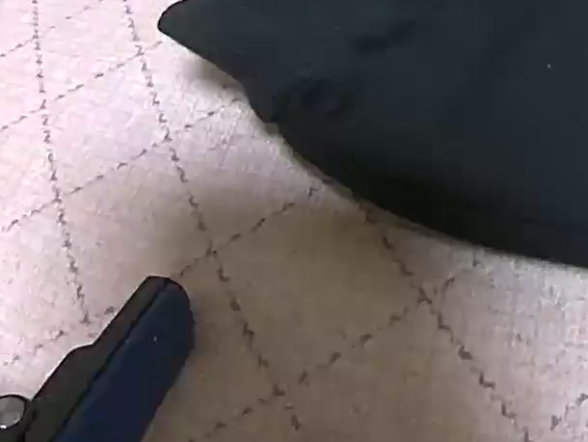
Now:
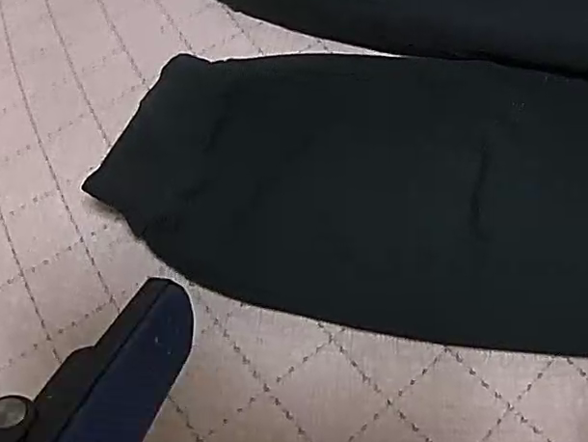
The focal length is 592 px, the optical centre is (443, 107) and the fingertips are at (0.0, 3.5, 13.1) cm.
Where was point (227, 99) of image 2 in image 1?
out of view
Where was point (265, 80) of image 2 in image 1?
out of view
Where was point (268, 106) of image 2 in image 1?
out of view
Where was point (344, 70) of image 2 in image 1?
out of view
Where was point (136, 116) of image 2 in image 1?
out of view
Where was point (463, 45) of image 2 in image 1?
out of view
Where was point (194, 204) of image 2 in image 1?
[381, 60]
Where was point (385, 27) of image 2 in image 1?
out of view
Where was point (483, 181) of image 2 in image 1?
out of view
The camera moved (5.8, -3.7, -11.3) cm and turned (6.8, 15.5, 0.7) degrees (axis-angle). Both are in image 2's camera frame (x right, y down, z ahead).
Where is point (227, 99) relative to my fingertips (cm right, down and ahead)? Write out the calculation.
Same point in image 1: out of view, so can't triangulate
Depth by eye ≈ 28.5 cm
Right of the camera ≈ -10.9 cm
Down from the camera ≈ -0.4 cm
Offset = (right, down, depth) − fingertips = (-10.9, -0.4, 28.5) − (0.0, 3.5, 13.1) = (-10.9, -3.9, 15.4) cm
If I closed now, would that point be between the fingertips? no
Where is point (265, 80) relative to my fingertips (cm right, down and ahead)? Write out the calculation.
Same point in image 1: out of view, so can't triangulate
Depth by eye ≈ 29.9 cm
Right of the camera ≈ -9.3 cm
Down from the camera ≈ -1.4 cm
Offset = (right, down, depth) − fingertips = (-9.3, -1.4, 29.9) − (0.0, 3.5, 13.1) = (-9.3, -4.9, 16.8) cm
If I closed now, would that point be between the fingertips? no
